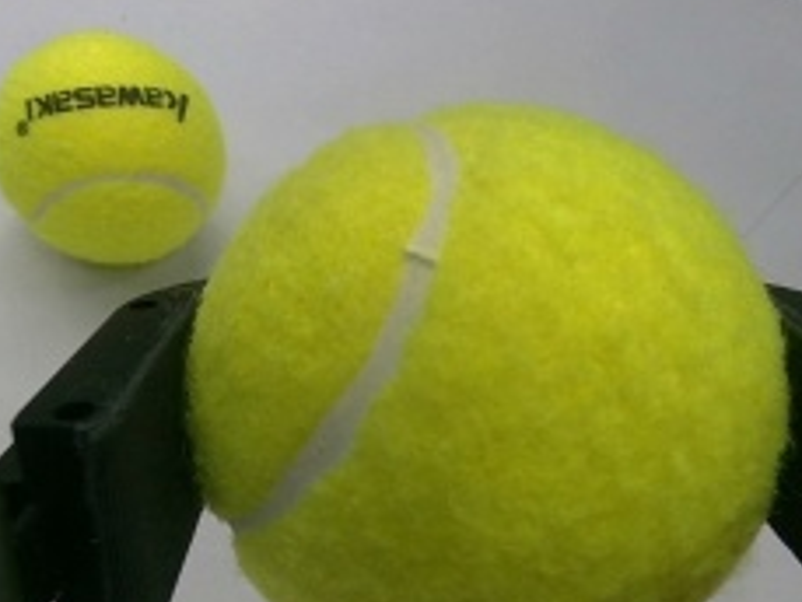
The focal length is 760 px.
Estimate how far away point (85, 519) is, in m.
0.07
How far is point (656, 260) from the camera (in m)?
0.06
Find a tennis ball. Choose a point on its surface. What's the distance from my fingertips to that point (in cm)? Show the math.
Where the fingertips would meet: at (457, 366), depth ~ 10.8 cm
Tennis ball: at (488, 390), depth ~ 5.6 cm
Ahead = object depth - fingertip depth = 5.6 - 10.8 = -5.2 cm
Right of the fingertips ~ 0.0 cm
Down from the fingertips ~ 0.4 cm
Distance = sqrt(ahead**2 + right**2 + down**2) = sqrt((-5.2)**2 + 0.0**2 + 0.4**2) = 5.2 cm
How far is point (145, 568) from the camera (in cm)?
8.0
